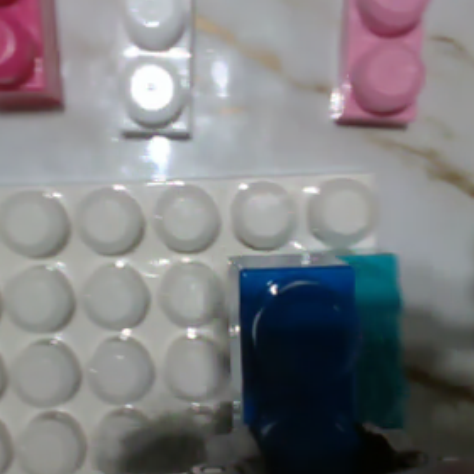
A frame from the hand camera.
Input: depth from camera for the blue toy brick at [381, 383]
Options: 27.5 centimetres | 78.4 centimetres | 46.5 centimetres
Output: 27.5 centimetres
